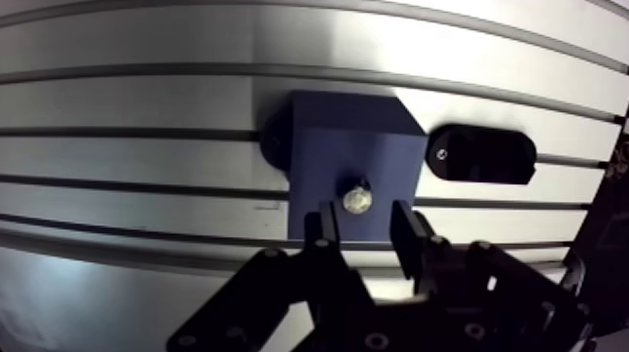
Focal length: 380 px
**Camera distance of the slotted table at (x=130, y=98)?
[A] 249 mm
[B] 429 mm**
A

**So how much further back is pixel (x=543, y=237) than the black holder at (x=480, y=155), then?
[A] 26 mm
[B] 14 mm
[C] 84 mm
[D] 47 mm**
C

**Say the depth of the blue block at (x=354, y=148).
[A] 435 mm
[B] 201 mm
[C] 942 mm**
B

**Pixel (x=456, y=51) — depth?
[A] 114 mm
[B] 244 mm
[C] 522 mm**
B

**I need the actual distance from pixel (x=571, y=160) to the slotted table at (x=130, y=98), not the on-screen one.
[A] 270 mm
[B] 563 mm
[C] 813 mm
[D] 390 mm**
D

